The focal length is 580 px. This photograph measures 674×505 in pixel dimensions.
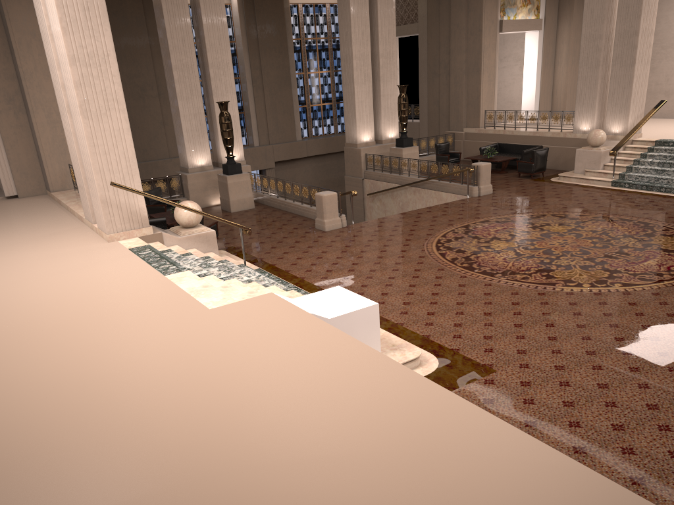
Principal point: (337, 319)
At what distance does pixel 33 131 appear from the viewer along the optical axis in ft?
44.3

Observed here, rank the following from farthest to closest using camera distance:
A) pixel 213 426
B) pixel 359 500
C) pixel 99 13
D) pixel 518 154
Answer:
pixel 518 154
pixel 99 13
pixel 213 426
pixel 359 500

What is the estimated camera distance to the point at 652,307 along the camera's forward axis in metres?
7.92

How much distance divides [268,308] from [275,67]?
2028 centimetres

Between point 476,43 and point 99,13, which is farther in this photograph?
point 476,43

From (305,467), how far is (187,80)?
1448 cm

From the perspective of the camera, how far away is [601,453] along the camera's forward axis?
16.7 feet

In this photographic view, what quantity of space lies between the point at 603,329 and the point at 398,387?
4.16 meters

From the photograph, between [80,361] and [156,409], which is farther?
[80,361]

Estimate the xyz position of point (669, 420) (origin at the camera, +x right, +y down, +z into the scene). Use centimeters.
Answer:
(314, 96, 548)

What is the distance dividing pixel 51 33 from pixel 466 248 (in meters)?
7.87

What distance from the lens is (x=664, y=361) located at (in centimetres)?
652

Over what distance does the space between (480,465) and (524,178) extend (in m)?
15.3

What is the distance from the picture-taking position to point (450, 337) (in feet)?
24.6

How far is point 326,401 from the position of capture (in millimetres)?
4361

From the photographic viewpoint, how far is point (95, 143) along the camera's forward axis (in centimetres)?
890

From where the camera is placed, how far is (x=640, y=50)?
609 inches

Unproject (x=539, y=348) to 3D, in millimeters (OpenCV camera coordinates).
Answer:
(2457, 354, 7040)

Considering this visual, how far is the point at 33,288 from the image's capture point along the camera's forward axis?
292 inches

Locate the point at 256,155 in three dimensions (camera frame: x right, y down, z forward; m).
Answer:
(-3.33, -6.77, 23.98)

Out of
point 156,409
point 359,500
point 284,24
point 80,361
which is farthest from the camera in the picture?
point 284,24

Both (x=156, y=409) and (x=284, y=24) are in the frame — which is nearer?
(x=156, y=409)

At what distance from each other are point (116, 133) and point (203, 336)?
16.5ft
